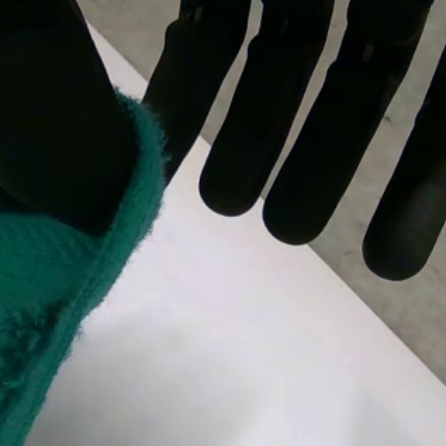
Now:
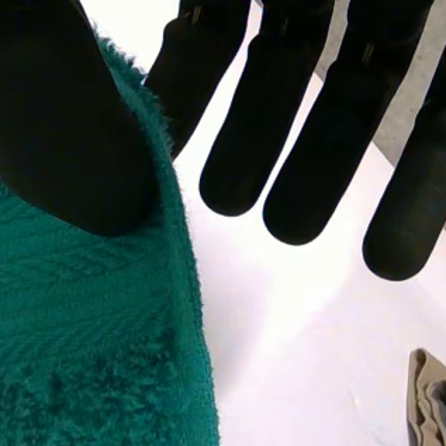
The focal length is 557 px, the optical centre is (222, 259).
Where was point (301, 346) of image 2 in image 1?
out of view
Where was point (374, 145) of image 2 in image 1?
[360, 300]
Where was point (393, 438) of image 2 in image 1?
out of view
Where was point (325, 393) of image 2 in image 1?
out of view
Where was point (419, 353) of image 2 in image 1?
out of view
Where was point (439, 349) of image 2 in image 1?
out of view
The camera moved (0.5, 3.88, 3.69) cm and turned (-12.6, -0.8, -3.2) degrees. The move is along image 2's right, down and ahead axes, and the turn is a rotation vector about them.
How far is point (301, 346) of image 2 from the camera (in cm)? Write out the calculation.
Match in image 1: out of view, so can't triangulate
Estimated depth ≈ 29.4 cm
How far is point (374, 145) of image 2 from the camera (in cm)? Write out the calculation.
Match in image 1: (360, 300)
Lens distortion: small
Corrected for the turn = (360, 300) rotated by (12.6, 0.8, 3.2) degrees = (370, 185)
Shift in y = 185 - 145 = 40 px
Pixels from centre = 185 - 259 = -74 px
Depth = (focal length · move down - pixels from centre · move ahead) / shift = (557 · 3.88 - (-74) · 3.69) / 40 = (2161.16 - (-273.06)) / 40 = 2434.22 / 40 = 60.9 cm
